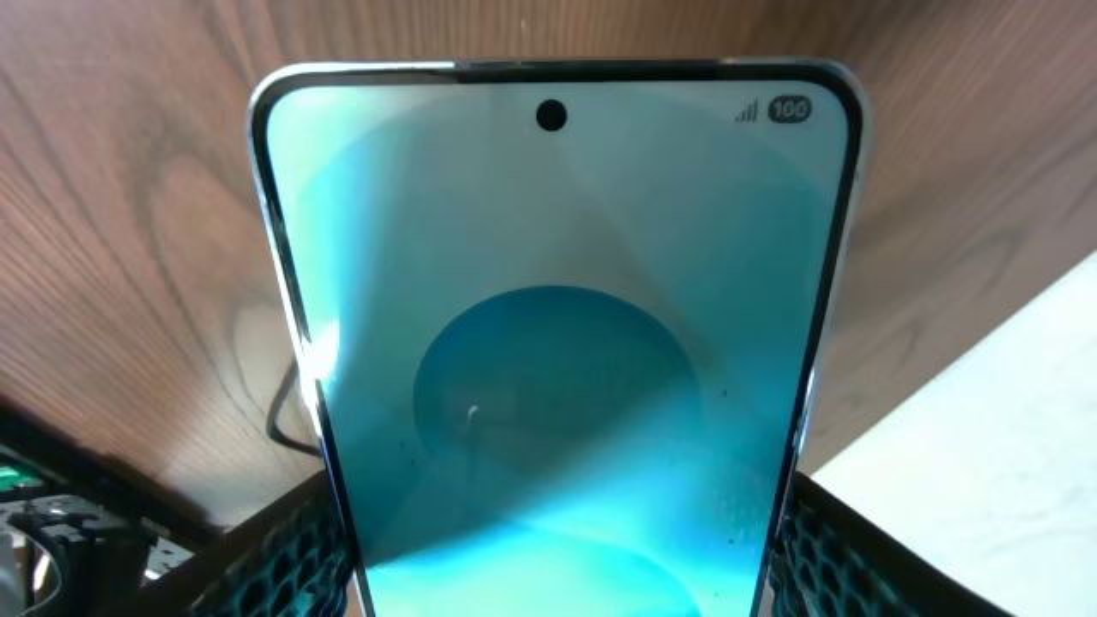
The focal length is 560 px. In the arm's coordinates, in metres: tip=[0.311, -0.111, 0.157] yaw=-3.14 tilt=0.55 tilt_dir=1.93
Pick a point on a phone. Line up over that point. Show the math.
Phone: pixel (557, 223)
Where the gripper would land: (547, 506)
Gap right in the image ≈ 0.005 m
Gap up in the image ≈ 0.046 m
Image right, in the arm's axes = (cos(yaw), sin(yaw)) = (cos(-3.14), sin(-3.14)) = (-1.000, -0.002)
Image up, in the arm's axes = (-sin(yaw), cos(yaw)) = (0.002, -1.000)
Move = gap right × image right + gap up × image up = 0.005 × (-1.000, -0.002) + 0.046 × (0.002, -1.000) = (-0.005, -0.046) m
New position = tip + move = (0.311, -0.111) + (-0.005, -0.046) = (0.306, -0.157) m
Distance to move = √((-0.005)² + (-0.046)²) = 0.046 m
Already lined up (within 0.02 m)? 0.046 ≥ 0.02, so no
